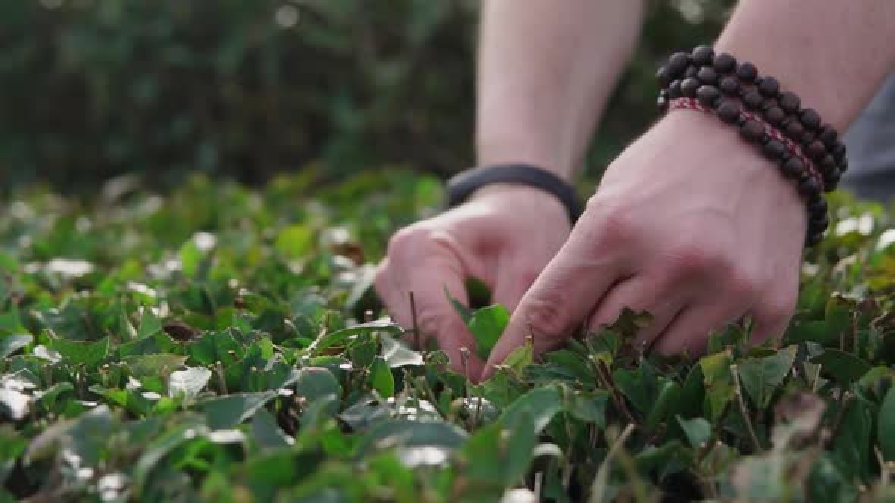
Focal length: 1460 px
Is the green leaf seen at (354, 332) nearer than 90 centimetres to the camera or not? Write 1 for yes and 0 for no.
1
